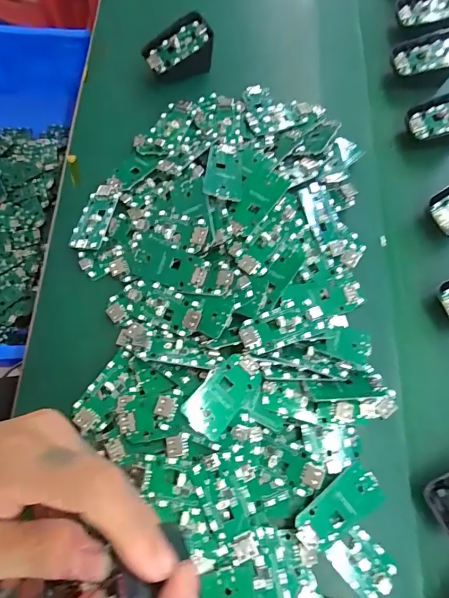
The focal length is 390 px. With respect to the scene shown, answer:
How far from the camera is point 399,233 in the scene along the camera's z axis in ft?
1.254

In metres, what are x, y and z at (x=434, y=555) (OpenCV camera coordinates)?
(0.157, 0.192, 0.293)

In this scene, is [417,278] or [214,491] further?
[417,278]

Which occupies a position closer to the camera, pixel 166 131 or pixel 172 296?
pixel 172 296

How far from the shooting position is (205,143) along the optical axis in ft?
1.174

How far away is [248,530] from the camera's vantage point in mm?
248

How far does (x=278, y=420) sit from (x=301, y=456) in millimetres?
29

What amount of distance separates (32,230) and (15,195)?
0.082m

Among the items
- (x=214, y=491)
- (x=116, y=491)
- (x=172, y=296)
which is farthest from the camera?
(x=172, y=296)

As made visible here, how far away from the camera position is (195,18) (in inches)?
15.53

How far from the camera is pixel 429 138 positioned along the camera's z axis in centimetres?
41.9

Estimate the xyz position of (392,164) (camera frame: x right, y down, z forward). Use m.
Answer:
(0.171, -0.137, 0.406)

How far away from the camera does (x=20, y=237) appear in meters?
0.707

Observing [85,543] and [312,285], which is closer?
[85,543]

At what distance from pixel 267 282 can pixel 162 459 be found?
0.151 meters

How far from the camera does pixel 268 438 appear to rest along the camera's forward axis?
283 millimetres

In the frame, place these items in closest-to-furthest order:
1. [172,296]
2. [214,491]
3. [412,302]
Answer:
[214,491] → [172,296] → [412,302]

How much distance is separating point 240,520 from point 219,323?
13.5 cm

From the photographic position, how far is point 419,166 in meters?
0.416

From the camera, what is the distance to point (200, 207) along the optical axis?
32.0 centimetres

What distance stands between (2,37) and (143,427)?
0.840m

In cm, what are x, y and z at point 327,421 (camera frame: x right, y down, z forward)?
(7.3, 8.7, 27.9)

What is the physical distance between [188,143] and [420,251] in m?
0.244
